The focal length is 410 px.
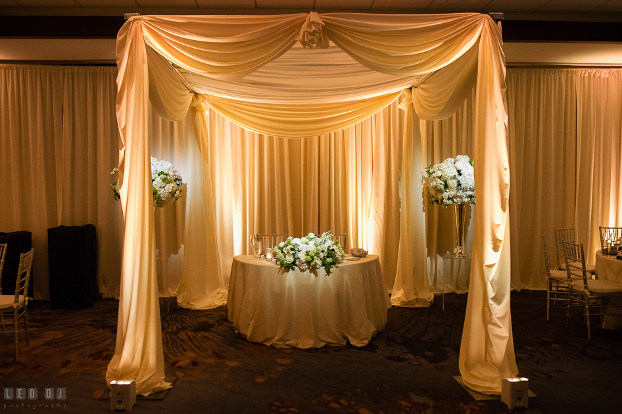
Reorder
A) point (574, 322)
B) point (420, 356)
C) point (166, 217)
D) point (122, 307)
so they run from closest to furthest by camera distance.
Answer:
point (122, 307) → point (420, 356) → point (574, 322) → point (166, 217)

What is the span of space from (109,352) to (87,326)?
3.51ft

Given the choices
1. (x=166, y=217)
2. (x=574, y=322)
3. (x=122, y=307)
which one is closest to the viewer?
(x=122, y=307)

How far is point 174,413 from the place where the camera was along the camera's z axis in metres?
2.86

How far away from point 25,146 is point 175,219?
252 centimetres

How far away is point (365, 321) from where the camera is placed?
422 centimetres

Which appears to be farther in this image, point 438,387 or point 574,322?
point 574,322

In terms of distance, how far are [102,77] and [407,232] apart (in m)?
5.20

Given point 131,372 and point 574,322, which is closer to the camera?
point 131,372

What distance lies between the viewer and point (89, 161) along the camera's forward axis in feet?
20.6

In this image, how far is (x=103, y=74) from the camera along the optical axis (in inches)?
249

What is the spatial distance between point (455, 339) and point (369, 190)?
9.29 feet

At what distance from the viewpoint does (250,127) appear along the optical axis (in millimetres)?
5518

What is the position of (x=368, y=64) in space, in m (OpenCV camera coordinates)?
(0.47, -1.17, 3.34)

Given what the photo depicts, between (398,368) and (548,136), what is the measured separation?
16.8 ft

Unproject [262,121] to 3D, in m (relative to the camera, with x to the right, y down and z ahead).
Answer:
(-0.65, -1.14, 5.43)

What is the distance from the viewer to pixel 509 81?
6.64 metres

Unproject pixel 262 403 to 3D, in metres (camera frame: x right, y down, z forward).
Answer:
(-0.36, 1.46, 3.01)

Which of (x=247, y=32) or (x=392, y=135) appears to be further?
(x=392, y=135)

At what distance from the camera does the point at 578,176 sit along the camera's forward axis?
6661 millimetres

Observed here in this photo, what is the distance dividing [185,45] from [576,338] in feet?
15.8

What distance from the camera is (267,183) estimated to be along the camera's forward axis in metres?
6.41

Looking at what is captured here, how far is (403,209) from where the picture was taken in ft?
18.4
